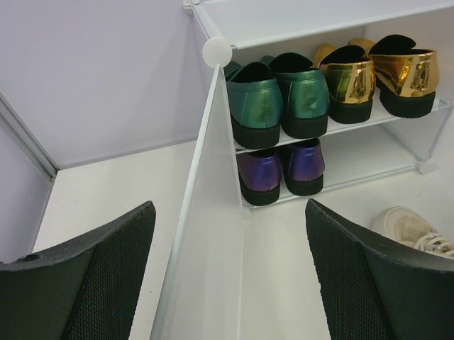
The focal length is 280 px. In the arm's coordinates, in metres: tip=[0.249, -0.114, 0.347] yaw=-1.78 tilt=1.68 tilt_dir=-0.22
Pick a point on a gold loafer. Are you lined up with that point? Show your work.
Gold loafer: pixel (407, 74)
Where the gripper would land, going straight down: below the picture
Error right in the picture ≈ 0.275 m
Error up in the picture ≈ 0.327 m
Picture right, in the arm's axes = (cos(yaw), sin(yaw)) = (cos(-1.78), sin(-1.78)) = (-0.208, -0.978)
Picture up, in the arm's axes = (-sin(yaw), cos(yaw)) = (0.978, -0.208)
Move = error right × picture right + error up × picture up = 0.275 × (-0.208, -0.978) + 0.327 × (0.978, -0.208) = (0.263, -0.337) m
New position = tip + move = (0.249, -0.114) + (0.263, -0.337) = (0.512, -0.451) m
Length of the move = √(0.263² + (-0.337)²) = 0.427 m
Lined up (within 0.02 m)? 0.427 ≥ 0.02, so no
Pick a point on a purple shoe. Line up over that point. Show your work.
Purple shoe: pixel (259, 166)
Where the gripper would land, going straight down: below the picture
Error right in the picture ≈ 0.030 m
Error up in the picture ≈ 0.267 m
Picture right, in the arm's axes = (cos(yaw), sin(yaw)) = (cos(-1.78), sin(-1.78)) = (-0.208, -0.978)
Picture up, in the arm's axes = (-sin(yaw), cos(yaw)) = (0.978, -0.208)
Move = error right × picture right + error up × picture up = 0.030 × (-0.208, -0.978) + 0.267 × (0.978, -0.208) = (0.255, -0.085) m
New position = tip + move = (0.249, -0.114) + (0.255, -0.085) = (0.504, -0.199) m
Length of the move = √(0.255² + (-0.085)²) = 0.269 m
Already lined up (within 0.02 m)? 0.269 ≥ 0.02, so no
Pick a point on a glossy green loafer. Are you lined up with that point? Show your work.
Glossy green loafer: pixel (252, 90)
Where the gripper would land, going straight down: below the picture
Error right in the picture ≈ 0.026 m
Error up in the picture ≈ 0.276 m
Picture right, in the arm's axes = (cos(yaw), sin(yaw)) = (cos(-1.78), sin(-1.78)) = (-0.208, -0.978)
Picture up, in the arm's axes = (-sin(yaw), cos(yaw)) = (0.978, -0.208)
Move = error right × picture right + error up × picture up = 0.026 × (-0.208, -0.978) + 0.276 × (0.978, -0.208) = (0.265, -0.083) m
New position = tip + move = (0.249, -0.114) + (0.265, -0.083) = (0.514, -0.197) m
Length of the move = √(0.265² + (-0.083)²) = 0.278 m
Lined up (within 0.02 m)? 0.278 ≥ 0.02, so no
